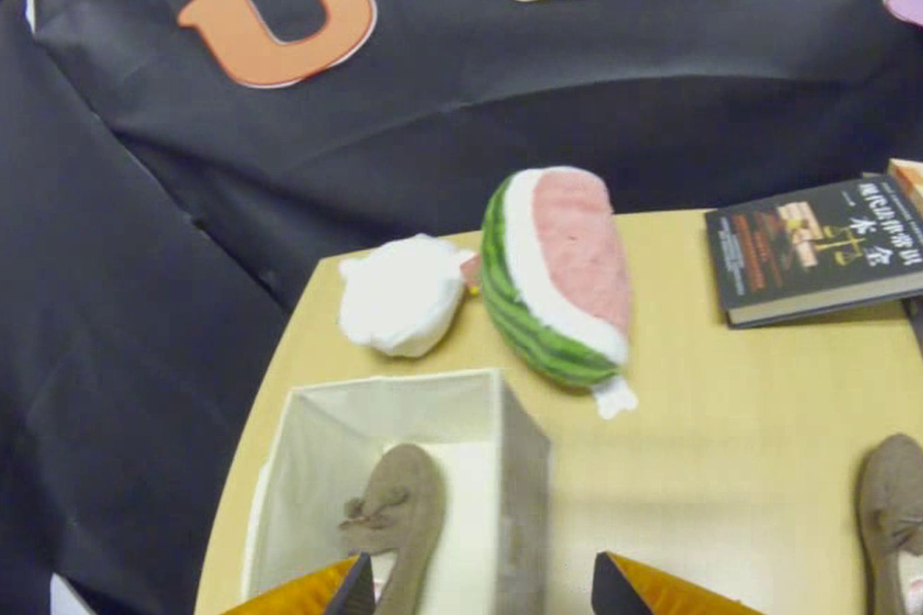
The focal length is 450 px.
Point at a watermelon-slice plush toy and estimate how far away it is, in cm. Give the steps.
Pixel: (554, 250)
Endpoints: (483, 297), (630, 289)
Size in the image = sqrt((630 - 483)^2 + (297 - 289)^2) = 147 px
Actual size: about 13.9 cm
Depth = focal length * actual size / size in the image = 450 * 13.9 / 147 = 42.6 cm
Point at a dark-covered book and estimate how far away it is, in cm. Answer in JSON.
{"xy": [827, 248], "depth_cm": 36.0}
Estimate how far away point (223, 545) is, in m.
0.51
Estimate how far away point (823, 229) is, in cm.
37.1
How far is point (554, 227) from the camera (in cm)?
41.3
